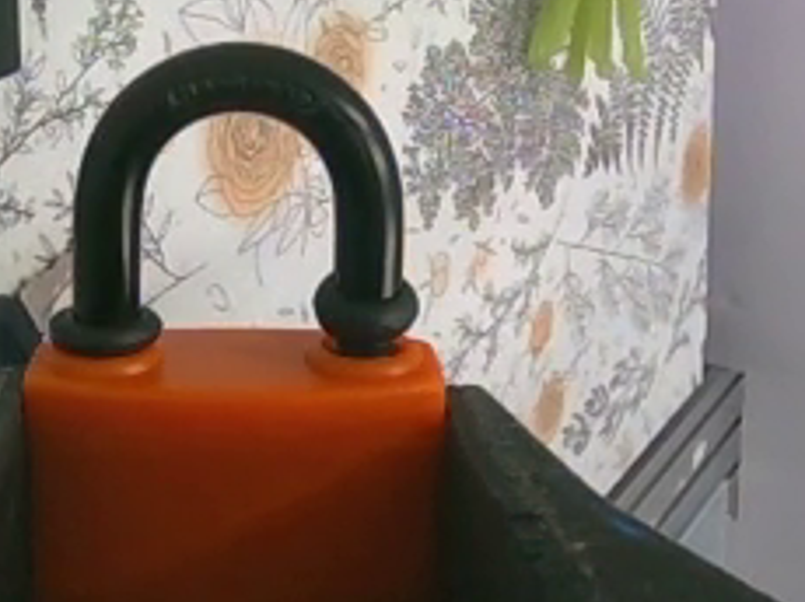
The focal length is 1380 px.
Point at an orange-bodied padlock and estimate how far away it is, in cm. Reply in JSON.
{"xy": [232, 484], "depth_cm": 13.0}
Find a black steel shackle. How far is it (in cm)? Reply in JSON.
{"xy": [365, 302], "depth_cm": 13.2}
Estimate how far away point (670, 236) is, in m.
0.64
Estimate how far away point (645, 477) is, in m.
0.66
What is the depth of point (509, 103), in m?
0.48
